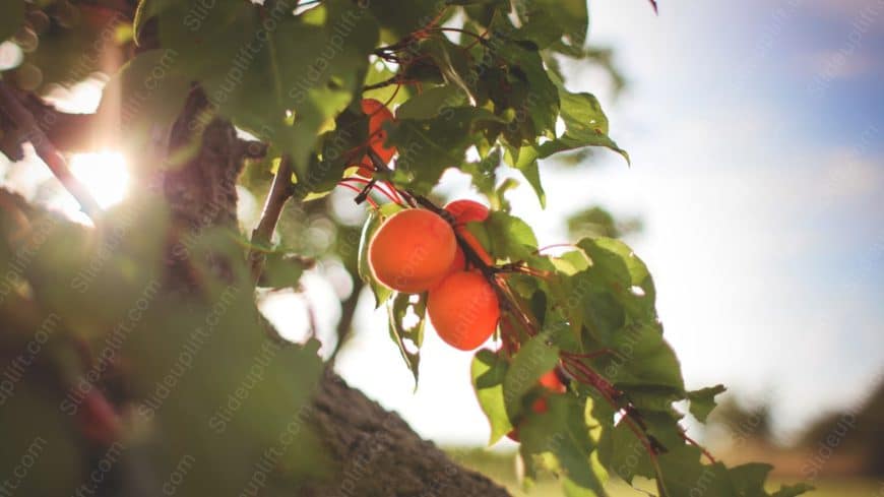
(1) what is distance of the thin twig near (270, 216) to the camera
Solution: Approx. 490mm
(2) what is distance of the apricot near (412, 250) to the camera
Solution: Approx. 448mm
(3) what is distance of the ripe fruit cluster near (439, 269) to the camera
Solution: Approx. 461mm
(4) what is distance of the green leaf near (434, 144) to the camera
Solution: Approx. 439mm
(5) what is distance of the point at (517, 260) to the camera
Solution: Approx. 463mm
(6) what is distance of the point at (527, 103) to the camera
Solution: Approx. 462mm
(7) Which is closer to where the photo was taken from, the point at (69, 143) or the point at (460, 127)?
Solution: The point at (460, 127)
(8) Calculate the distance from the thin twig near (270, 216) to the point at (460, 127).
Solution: Approx. 126mm
